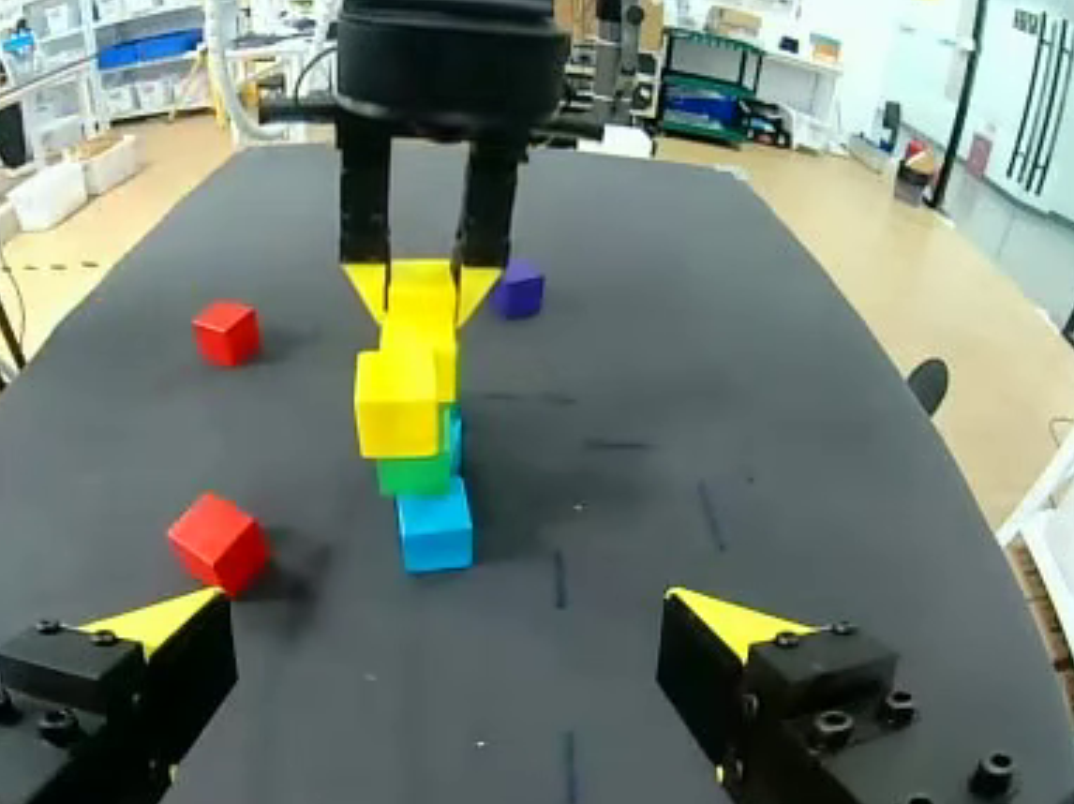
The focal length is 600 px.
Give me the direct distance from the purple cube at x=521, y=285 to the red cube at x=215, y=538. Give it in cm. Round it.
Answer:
26
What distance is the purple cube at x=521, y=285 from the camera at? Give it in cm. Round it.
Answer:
40
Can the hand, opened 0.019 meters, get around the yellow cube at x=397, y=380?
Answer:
Nope.
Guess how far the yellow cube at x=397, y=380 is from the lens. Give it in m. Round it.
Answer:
0.22
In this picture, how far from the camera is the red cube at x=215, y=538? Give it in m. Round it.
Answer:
0.23
